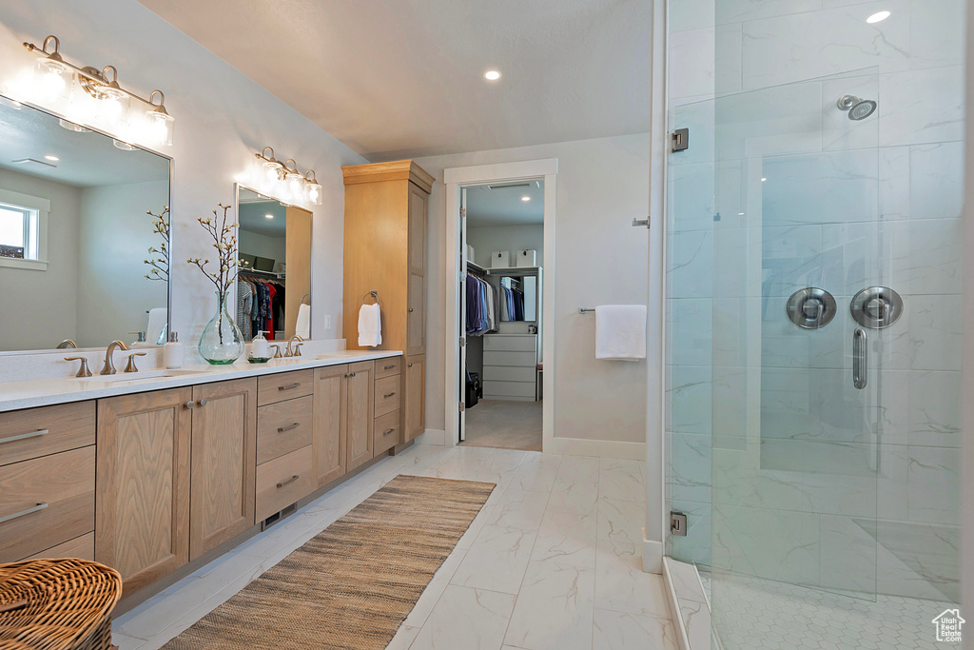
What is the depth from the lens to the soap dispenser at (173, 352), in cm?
203.3
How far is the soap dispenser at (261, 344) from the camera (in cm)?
253.5
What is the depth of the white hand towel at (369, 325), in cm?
343.6
